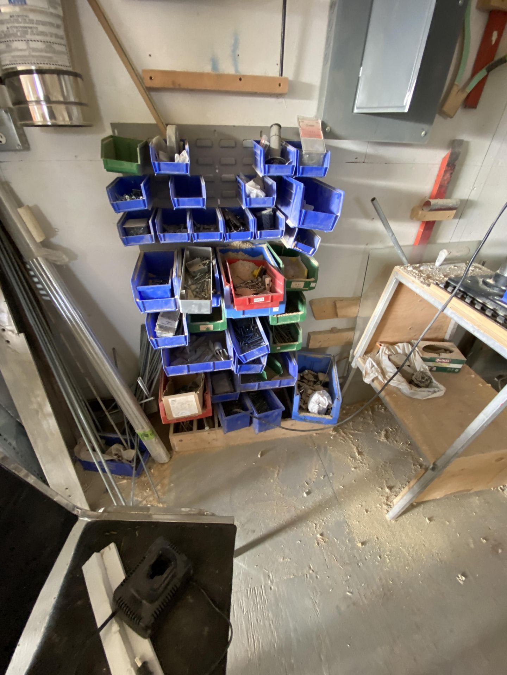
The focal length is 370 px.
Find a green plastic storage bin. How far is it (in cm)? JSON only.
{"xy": [305, 261], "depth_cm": 118.0}
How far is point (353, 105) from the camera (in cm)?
100.8
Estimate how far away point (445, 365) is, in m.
1.308
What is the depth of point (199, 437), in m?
1.406
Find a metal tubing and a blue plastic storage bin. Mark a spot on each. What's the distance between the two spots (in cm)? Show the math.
Metal tubing: pixel (389, 231), depth ≈ 119.6 cm
Blue plastic storage bin: pixel (201, 364), depth ≈ 113.5 cm
Offset across the image ≈ 73.5 cm
Depth offset = 119.6 − 113.5 = 6.1 cm
Distance = √(offset across the image² + depth offset²) = √(73.5² + 6.1²) = 73.8 cm
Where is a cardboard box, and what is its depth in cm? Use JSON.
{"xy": [440, 356], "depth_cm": 130.3}
